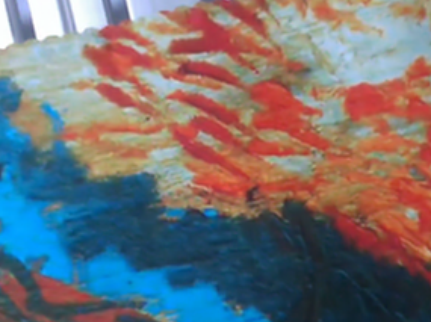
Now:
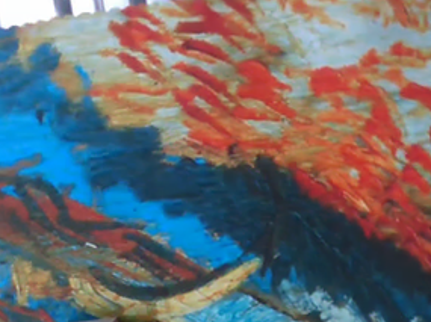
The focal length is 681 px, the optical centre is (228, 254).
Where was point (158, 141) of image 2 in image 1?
[154, 191]
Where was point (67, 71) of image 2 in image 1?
[31, 112]
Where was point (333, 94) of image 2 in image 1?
[376, 116]
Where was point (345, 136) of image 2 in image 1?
[396, 168]
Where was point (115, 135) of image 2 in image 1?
[98, 188]
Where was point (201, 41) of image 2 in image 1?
[203, 62]
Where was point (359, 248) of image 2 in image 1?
[428, 311]
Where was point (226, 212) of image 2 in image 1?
[250, 277]
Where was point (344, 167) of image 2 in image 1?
[398, 206]
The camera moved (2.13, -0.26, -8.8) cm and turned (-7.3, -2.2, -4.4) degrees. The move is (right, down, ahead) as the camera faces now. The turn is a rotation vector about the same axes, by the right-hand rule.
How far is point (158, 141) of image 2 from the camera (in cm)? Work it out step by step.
Same point in image 1: (154, 191)
Lens distortion: small
Without the rotation = (154, 191) rotated by (7.3, 2.2, 4.4) degrees = (188, 98)
Disparity in y = 98 − 141 = -43 px
Pixels from centre = 98 − 254 = -156 px
Depth = (focal length × move down − pixels from centre × move ahead) / disparity = (681 × (-0.26) − (-156) × (-8.8)) / (-43) = (-177.06 − 1372.8) / (-43) = -1549.86 / (-43) = 36.0 cm
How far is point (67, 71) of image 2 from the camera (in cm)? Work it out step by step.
Same point in image 1: (31, 112)
Lens distortion: small
Without the rotation = (31, 112) rotated by (7.3, 2.2, 4.4) degrees = (67, 6)
Disparity in y = 6 − 71 = -65 px
Pixels from centre = 6 − 254 = -248 px
Depth = (focal length × move down − pixels from centre × move ahead) / disparity = (681 × (-0.26) − (-248) × (-8.8)) / (-65) = (-177.06 − 2182.4) / (-65) = -2359.46 / (-65) = 36.3 cm
